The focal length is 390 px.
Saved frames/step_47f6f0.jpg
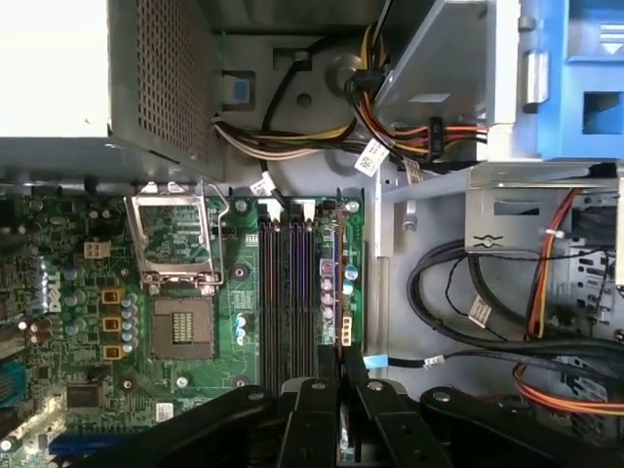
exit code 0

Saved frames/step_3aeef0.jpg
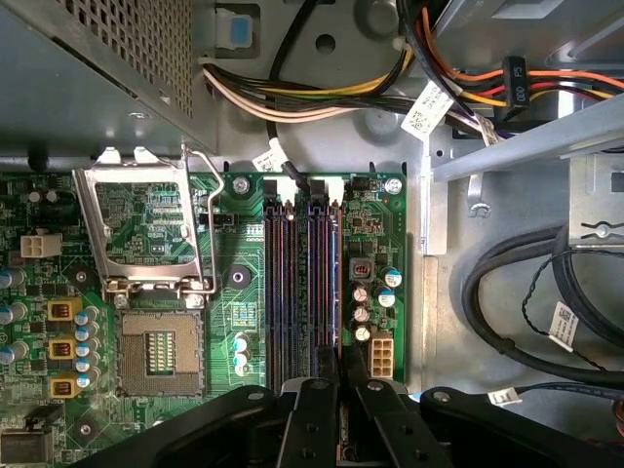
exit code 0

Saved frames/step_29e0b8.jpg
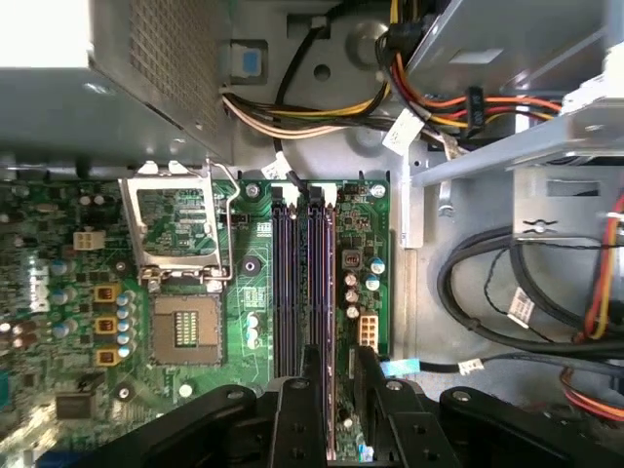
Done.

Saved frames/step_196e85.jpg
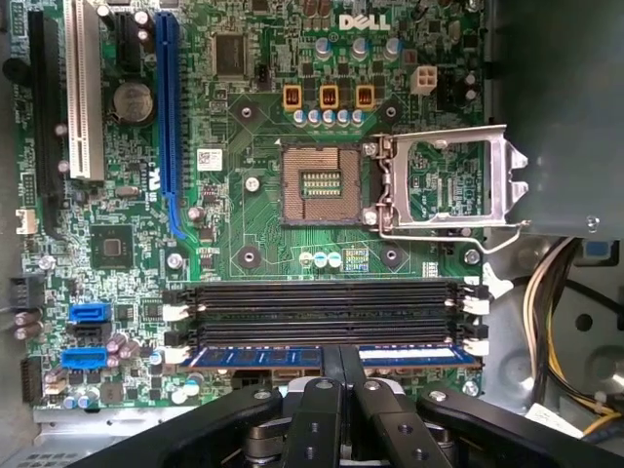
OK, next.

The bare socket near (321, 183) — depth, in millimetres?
202 mm.

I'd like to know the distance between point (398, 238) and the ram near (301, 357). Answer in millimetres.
77 mm.

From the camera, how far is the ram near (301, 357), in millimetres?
186 mm.

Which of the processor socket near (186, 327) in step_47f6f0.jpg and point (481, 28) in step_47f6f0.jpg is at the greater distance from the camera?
The processor socket near (186, 327) in step_47f6f0.jpg.

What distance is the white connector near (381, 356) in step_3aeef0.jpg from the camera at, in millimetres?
176 mm.

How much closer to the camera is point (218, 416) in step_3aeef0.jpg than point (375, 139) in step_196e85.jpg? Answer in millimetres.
107 mm.

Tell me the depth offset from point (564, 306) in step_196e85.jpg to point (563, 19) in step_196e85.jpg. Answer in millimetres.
-65 mm.

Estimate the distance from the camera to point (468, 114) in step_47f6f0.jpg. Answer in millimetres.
222 mm.

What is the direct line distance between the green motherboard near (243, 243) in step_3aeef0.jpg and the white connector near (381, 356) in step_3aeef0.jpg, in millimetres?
83 mm.

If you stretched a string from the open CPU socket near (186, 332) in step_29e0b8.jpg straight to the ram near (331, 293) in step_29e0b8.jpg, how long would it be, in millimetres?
88 mm.

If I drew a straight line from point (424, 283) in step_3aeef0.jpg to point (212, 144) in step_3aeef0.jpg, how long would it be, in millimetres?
126 mm.

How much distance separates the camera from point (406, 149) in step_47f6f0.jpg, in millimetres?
224 mm.

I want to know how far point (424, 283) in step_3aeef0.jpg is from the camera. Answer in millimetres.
200 mm.

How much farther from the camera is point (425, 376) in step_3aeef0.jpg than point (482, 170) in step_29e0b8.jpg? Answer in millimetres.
57 mm.

